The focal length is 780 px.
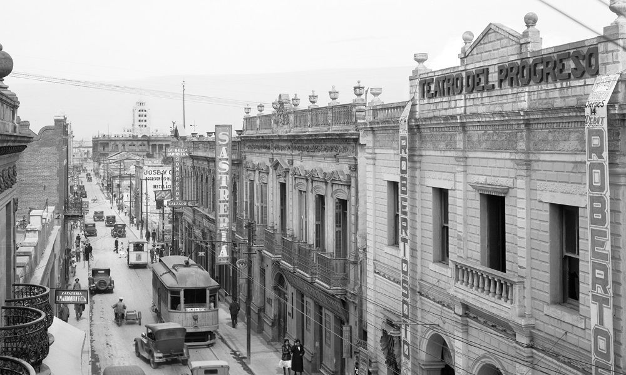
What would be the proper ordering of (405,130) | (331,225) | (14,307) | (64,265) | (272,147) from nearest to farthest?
(14,307) → (405,130) → (331,225) → (272,147) → (64,265)

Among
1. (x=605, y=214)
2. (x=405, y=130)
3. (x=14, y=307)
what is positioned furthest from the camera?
(x=405, y=130)

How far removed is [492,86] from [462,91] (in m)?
1.31

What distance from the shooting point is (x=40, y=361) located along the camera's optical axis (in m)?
13.9

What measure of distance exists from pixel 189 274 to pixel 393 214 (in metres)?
14.2

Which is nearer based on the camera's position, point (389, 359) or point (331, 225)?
point (389, 359)

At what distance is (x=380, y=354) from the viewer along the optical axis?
68.7 ft

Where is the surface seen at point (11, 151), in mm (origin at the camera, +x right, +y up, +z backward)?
(-5732, 685, -14805)

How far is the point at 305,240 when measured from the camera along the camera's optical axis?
94.8 ft

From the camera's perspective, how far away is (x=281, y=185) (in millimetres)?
32000

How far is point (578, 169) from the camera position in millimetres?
12695

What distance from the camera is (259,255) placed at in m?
35.3

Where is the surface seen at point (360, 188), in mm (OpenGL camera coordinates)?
(1438, -28, -23375)

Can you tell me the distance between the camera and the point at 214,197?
148 ft

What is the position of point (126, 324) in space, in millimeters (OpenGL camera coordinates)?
(-8807, -6468, -36812)

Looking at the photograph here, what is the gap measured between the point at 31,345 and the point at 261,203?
21.8m

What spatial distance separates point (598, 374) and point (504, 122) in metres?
4.94

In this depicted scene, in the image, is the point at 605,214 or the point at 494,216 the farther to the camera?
the point at 494,216

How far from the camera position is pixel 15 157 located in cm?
1697

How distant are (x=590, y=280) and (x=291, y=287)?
778 inches

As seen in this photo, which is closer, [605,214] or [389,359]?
[605,214]

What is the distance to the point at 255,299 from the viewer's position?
3681cm

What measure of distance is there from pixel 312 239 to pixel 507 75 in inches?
562
